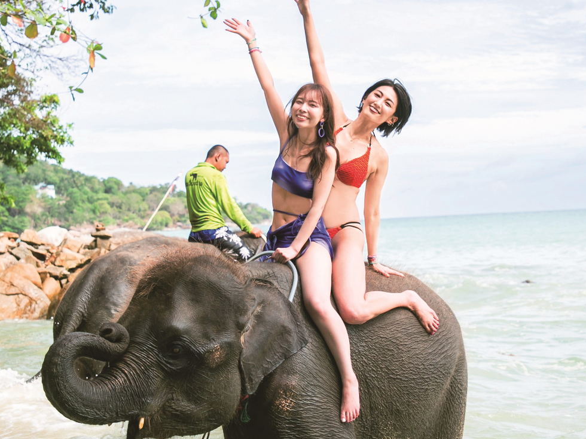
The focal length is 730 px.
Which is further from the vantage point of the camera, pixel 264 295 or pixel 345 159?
pixel 345 159

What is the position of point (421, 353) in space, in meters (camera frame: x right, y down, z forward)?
(0.67, 0.70, 3.80)

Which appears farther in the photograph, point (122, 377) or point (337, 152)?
point (337, 152)

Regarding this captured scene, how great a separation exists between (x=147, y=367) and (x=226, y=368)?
12.5 inches

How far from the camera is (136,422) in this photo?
2683mm

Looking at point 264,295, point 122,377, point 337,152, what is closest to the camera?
point 122,377

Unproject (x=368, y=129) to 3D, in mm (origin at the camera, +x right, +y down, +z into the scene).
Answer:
(413, -496, 3994)

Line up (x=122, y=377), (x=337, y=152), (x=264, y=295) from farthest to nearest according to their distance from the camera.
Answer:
(x=337, y=152), (x=264, y=295), (x=122, y=377)

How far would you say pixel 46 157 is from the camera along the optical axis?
53.5 feet

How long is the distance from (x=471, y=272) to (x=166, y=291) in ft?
70.9

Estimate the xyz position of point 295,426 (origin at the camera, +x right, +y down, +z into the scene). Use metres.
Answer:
(0.01, 0.89, 3.12)

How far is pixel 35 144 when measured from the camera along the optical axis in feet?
51.8

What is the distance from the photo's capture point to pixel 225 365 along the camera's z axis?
2799 mm

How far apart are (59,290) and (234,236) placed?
7.22 m

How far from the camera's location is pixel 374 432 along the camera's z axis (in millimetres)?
3663

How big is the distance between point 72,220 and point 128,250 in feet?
176

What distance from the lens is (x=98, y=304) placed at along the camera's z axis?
185 inches

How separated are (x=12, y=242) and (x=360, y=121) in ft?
41.0

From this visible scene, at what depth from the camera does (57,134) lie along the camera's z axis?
15.7 meters

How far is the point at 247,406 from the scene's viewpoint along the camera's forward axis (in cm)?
317

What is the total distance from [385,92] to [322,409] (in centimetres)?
176

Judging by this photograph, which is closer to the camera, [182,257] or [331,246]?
[182,257]

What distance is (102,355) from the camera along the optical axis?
2.57 meters
